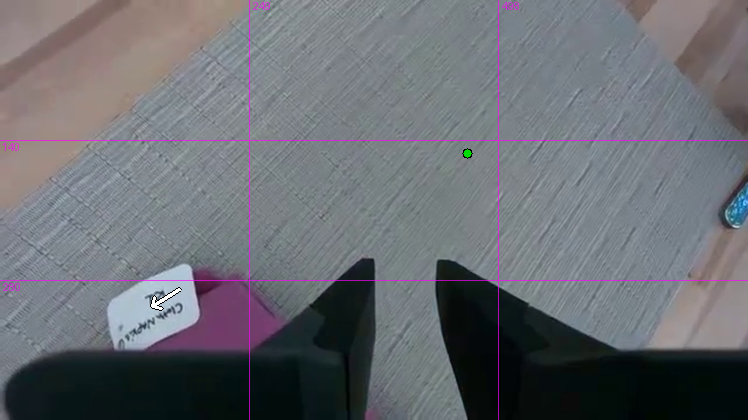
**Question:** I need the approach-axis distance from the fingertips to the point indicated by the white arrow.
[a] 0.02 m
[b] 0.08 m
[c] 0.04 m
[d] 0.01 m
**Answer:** b

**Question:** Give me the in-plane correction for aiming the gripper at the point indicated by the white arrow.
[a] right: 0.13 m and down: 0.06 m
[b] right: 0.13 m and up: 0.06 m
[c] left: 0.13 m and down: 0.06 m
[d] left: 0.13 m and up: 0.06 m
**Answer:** c

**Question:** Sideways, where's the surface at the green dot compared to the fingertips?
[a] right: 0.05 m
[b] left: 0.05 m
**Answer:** a

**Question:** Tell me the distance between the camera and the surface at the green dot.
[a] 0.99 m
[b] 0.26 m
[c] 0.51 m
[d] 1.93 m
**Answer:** b

